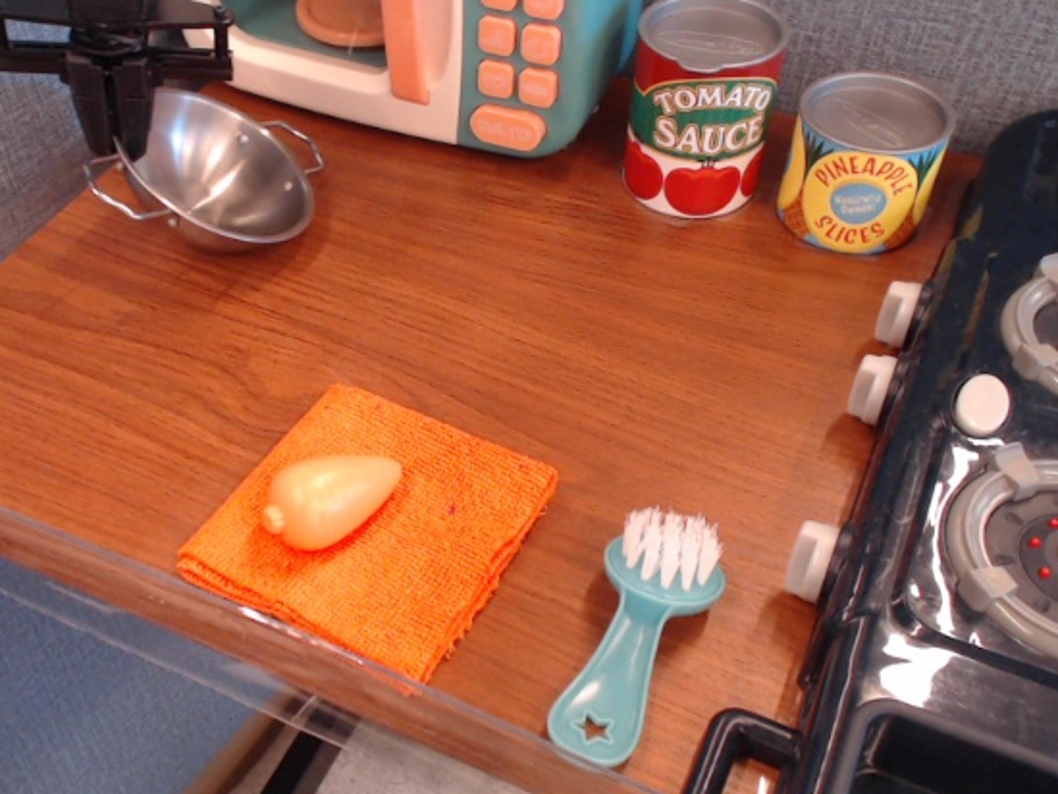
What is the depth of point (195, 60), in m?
0.505
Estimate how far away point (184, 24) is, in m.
0.490
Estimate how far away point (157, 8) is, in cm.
49.5
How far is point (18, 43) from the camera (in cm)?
50.0
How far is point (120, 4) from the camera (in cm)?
47.9
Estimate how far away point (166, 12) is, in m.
0.494
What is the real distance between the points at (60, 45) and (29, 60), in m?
0.015
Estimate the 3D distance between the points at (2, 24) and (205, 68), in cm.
8.4
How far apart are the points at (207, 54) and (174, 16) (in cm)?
2.2
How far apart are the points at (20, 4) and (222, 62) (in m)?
0.085
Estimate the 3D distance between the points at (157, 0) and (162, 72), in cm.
2.9
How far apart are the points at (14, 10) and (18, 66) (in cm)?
2.5
